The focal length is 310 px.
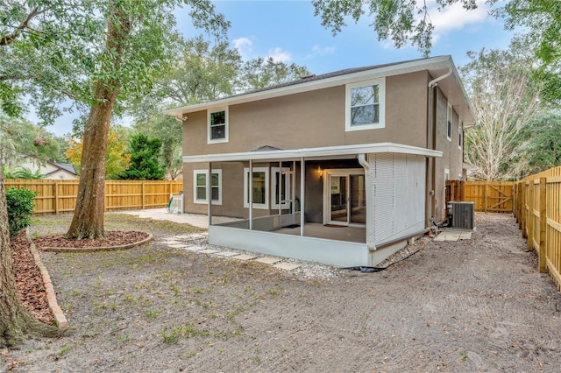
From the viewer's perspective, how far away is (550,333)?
3.50 meters

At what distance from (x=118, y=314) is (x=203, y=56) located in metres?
27.1

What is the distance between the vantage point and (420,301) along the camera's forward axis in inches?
181

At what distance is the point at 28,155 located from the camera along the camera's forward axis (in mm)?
21188

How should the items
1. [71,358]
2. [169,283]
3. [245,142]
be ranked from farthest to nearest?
1. [245,142]
2. [169,283]
3. [71,358]

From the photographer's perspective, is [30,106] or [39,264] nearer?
[39,264]

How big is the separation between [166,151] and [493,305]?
2679 cm

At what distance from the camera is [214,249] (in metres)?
8.32

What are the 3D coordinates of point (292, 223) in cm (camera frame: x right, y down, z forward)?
(43, 134, 1120)

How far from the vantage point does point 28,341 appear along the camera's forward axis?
3.13m

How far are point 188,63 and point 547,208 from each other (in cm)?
2585

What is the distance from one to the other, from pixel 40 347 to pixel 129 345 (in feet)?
2.69

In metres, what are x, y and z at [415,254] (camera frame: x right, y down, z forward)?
(3.28, 1.64, 7.54)

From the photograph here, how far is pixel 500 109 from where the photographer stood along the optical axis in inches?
888

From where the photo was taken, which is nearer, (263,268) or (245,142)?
(263,268)

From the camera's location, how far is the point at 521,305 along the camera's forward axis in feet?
14.4

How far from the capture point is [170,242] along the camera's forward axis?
9.03 metres

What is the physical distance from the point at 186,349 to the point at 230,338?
47 cm

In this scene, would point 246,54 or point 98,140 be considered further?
point 246,54

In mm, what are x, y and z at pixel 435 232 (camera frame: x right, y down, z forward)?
(4907, 1460, 9883)

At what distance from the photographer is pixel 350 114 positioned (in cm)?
1035

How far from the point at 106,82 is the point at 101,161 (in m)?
2.76

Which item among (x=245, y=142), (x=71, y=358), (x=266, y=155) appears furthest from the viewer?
(x=245, y=142)
